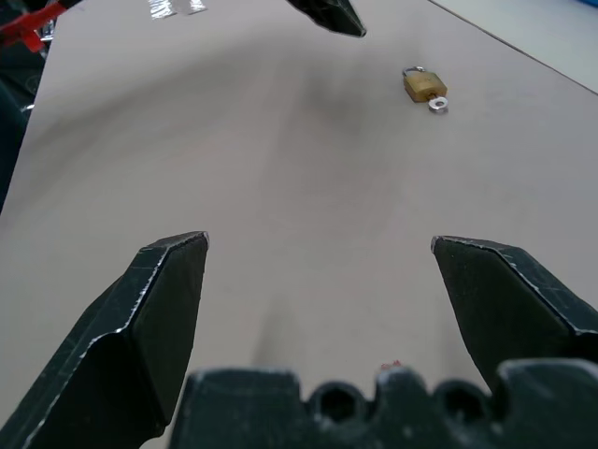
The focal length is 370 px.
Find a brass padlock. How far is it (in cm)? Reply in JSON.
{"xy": [424, 86], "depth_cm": 24.5}
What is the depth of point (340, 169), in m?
0.22
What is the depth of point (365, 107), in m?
0.25
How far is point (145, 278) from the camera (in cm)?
6.7
